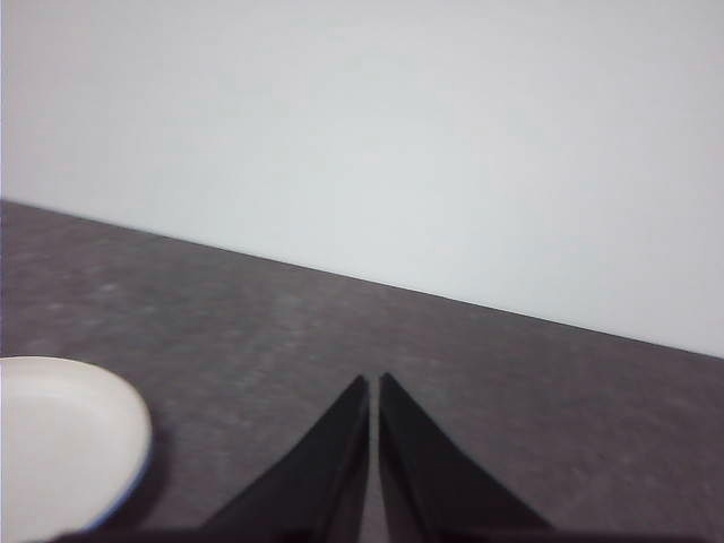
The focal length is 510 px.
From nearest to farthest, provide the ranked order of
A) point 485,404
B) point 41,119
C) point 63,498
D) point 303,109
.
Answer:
point 63,498 < point 485,404 < point 303,109 < point 41,119

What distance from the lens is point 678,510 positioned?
427 millimetres

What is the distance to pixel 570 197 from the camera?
26.11 inches

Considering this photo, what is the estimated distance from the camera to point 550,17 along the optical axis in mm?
591

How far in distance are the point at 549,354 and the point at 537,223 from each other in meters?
0.174

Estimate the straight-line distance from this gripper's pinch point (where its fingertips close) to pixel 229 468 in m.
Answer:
0.327

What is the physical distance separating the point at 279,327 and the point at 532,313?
362mm

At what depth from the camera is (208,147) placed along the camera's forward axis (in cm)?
73.9

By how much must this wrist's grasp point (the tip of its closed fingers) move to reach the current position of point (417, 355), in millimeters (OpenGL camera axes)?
(54, -72, -476)

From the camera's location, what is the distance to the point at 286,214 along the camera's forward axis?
0.754 m

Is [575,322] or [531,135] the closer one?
[531,135]

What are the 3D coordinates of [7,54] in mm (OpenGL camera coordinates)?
(-536, 318, -748)

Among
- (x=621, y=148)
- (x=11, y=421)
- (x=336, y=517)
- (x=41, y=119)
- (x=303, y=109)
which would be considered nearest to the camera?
(x=336, y=517)

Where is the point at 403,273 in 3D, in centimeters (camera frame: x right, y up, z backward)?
(4.8, -0.5, -75.2)

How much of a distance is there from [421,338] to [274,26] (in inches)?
17.37

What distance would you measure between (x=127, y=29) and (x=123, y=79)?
6.7 cm

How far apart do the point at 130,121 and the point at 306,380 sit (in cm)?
49.1

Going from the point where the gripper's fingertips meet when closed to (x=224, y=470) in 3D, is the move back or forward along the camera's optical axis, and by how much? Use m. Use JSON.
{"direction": "forward", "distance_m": 0.278}

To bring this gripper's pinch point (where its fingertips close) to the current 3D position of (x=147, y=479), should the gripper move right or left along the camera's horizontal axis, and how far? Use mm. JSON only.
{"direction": "left", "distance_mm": 168}

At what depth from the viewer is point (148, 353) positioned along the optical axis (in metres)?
0.531

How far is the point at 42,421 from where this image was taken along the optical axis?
1.338ft

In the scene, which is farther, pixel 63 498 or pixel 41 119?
pixel 41 119

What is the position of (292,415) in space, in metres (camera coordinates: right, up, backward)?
(-0.073, -0.135, -0.472)

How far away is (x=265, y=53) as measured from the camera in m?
0.672

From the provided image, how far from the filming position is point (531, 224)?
2.253 feet

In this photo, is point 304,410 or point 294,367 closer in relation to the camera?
point 304,410

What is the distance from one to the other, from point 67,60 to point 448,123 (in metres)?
0.552
